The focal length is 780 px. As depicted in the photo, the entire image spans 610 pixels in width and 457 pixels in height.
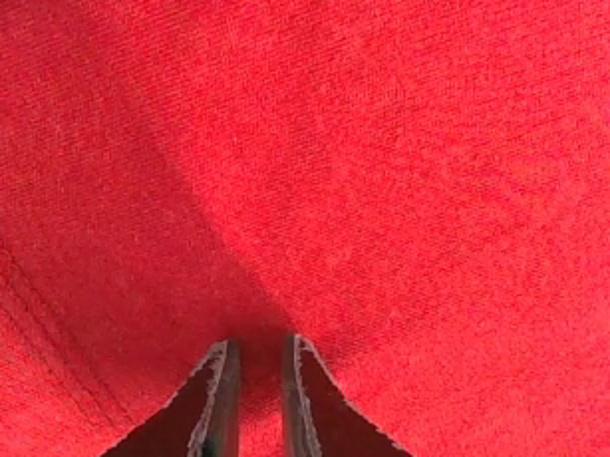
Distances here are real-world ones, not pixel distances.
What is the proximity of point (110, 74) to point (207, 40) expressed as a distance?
0.017 meters

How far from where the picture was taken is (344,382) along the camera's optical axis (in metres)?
0.156

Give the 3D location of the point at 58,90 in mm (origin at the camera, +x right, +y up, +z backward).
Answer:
(-40, 22, -125)

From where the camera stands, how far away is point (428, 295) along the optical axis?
5.89 inches

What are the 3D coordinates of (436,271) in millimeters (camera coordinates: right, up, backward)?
(24, -8, -147)

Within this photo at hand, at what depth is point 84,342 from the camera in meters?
0.144

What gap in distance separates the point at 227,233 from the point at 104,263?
23 millimetres

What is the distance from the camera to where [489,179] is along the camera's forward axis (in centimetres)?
14.1

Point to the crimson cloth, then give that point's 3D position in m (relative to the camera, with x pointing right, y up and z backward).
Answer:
(414, 78), at (0.018, 0.025, -0.132)

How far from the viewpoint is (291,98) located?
130 millimetres

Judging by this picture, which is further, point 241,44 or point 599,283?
point 599,283

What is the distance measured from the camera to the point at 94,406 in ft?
0.495

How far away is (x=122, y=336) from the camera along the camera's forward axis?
145 millimetres

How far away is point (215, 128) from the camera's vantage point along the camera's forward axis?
0.130 meters

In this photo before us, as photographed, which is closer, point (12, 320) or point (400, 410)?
point (12, 320)

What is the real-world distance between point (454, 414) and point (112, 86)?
0.314ft

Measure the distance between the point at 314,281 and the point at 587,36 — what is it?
62 mm
